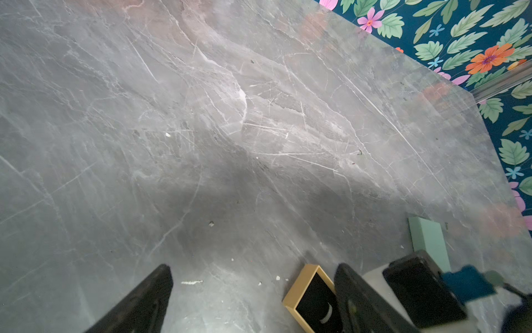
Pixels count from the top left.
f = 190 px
Where along the depth axis is the tan box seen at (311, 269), counting from the camera in millimeters?

204

Give the horizontal offset in the image from the fingertips to the tan box. In millimeters, please. Use signs: + is right.

59

